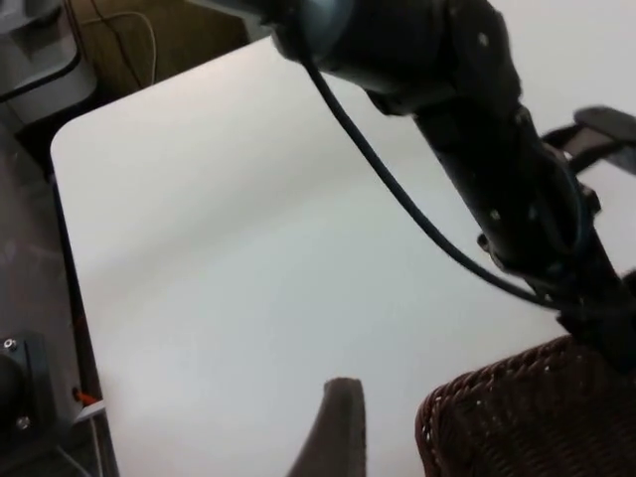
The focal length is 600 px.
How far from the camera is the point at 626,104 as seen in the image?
2.012 ft

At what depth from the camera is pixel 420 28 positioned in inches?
11.29

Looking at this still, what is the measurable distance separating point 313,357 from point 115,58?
1644 mm

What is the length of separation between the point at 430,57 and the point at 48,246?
1434 mm

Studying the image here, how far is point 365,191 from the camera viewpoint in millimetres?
612

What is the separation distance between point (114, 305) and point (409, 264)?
286 millimetres

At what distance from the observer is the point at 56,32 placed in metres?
1.632

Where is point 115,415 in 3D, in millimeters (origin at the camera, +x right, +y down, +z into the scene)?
(-176, 140, 533)

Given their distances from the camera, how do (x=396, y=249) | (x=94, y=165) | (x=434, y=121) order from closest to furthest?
(x=434, y=121) → (x=396, y=249) → (x=94, y=165)

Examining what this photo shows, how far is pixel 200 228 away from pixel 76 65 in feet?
3.877

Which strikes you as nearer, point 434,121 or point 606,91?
point 434,121

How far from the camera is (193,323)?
1.862 feet

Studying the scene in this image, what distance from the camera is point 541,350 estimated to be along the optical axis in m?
0.434

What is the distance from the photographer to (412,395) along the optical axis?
1.652 ft

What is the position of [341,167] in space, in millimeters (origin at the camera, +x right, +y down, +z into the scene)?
(25, -92, 631)

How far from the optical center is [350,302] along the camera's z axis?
1.816 ft

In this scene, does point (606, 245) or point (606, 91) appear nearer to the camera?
point (606, 245)

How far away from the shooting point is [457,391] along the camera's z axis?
1.418ft

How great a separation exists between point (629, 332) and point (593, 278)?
3.9 cm

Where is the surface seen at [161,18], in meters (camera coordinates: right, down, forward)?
(-0.496, -0.759, 1.949)

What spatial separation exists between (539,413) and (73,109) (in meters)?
1.542

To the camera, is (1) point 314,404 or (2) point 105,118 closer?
(1) point 314,404

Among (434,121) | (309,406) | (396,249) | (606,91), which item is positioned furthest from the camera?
(606,91)
